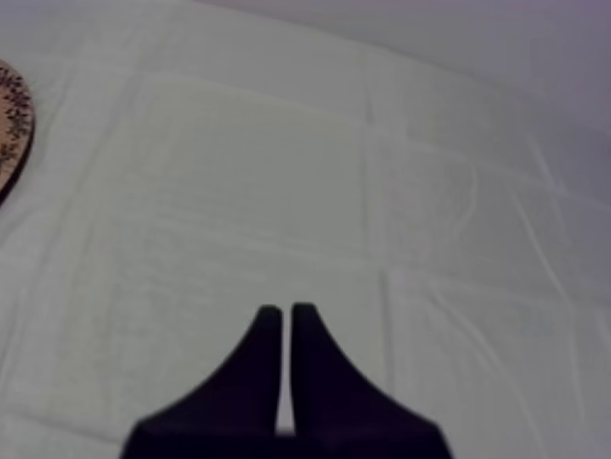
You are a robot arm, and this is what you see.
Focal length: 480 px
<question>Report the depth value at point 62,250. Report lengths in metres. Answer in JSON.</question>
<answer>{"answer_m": 0.292}</answer>
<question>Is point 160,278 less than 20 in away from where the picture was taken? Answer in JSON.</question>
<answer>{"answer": true}</answer>
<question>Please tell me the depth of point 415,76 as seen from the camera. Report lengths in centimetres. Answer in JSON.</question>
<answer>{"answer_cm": 57.6}</answer>
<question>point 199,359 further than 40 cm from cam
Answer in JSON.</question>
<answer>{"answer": false}</answer>
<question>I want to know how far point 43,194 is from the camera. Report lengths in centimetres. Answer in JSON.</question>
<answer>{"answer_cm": 31.9}</answer>
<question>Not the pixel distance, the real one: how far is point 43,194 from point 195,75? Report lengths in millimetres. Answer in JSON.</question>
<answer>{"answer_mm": 210}</answer>
